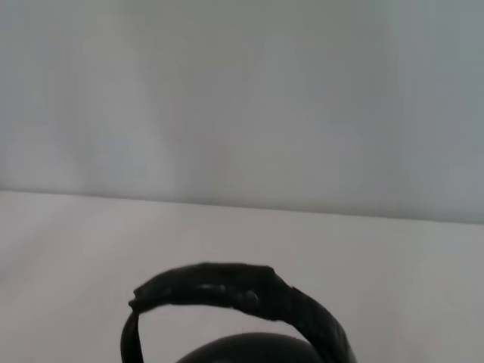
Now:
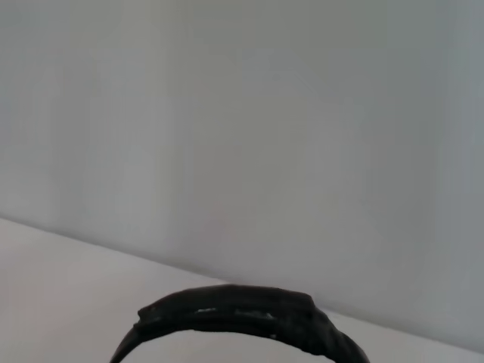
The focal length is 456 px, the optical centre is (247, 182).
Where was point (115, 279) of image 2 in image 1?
[137, 222]
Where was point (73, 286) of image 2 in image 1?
[103, 235]
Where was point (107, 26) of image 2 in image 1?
out of view
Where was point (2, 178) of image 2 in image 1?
[27, 156]
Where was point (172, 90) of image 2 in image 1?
[136, 39]
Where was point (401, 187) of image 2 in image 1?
[361, 80]
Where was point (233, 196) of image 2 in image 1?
[217, 126]
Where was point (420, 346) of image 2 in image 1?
[411, 224]
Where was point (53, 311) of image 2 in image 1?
[87, 259]
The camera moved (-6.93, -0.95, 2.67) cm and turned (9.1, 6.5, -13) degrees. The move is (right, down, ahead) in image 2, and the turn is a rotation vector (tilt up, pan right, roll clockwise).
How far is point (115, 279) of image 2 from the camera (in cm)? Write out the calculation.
Match in image 1: (137, 222)
Lens distortion: small
With the camera's turn undone = (137, 222) rotated by (-9.1, -6.5, 13) degrees = (62, 265)
Disparity in x = 62 − 115 = -53 px
Pixels from centre = 62 − 247 = -185 px
Depth = (focal length × move right − pixels from centre × move ahead) ÷ disparity = (456 × (-6.93) − (-185) × 2.67) ÷ (-53) = (-3160.08 − (-493.95)) ÷ (-53) = -2666.13 ÷ (-53) = 50.3 cm
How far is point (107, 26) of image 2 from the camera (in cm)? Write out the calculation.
Match in image 1: out of view, so can't triangulate
Estimated depth ≈ 48.2 cm
